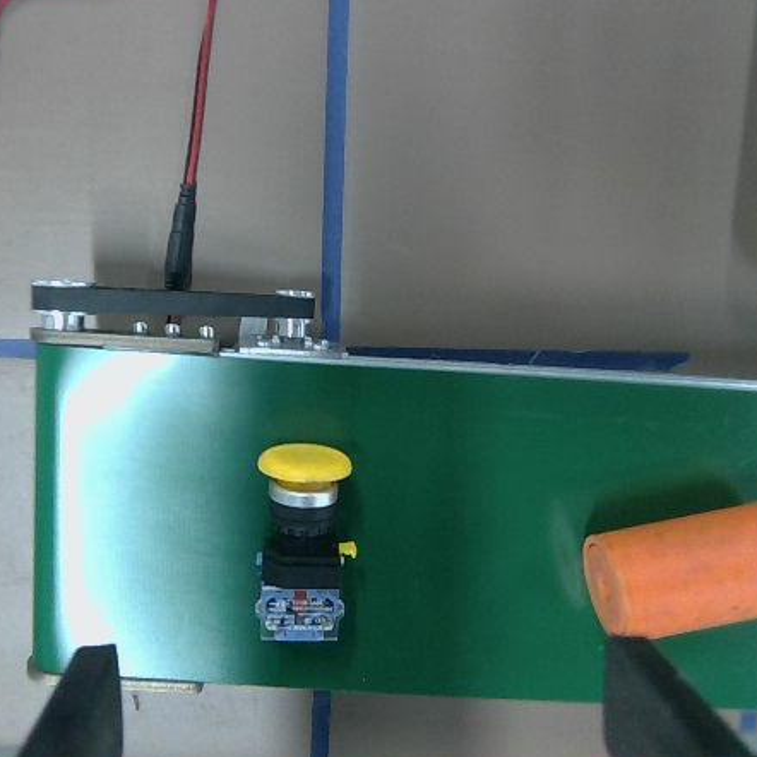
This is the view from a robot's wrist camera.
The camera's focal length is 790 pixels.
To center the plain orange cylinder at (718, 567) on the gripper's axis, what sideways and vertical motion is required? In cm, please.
Right 16.2cm and down 4.2cm
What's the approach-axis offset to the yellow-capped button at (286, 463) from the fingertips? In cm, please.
17.8cm
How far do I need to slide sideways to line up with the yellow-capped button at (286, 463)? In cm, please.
Left 1.7cm
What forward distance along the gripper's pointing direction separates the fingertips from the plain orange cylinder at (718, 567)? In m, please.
0.166m
